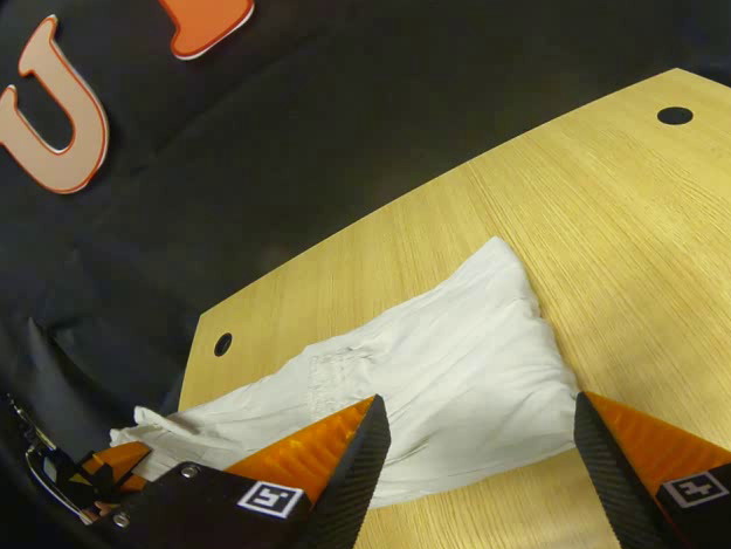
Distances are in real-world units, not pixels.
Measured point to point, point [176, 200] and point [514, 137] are twenty-two inches apart.
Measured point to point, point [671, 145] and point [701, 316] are eleven inches apart.
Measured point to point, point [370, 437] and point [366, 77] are seventeen inches apart.
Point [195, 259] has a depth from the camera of twenty-six inches.
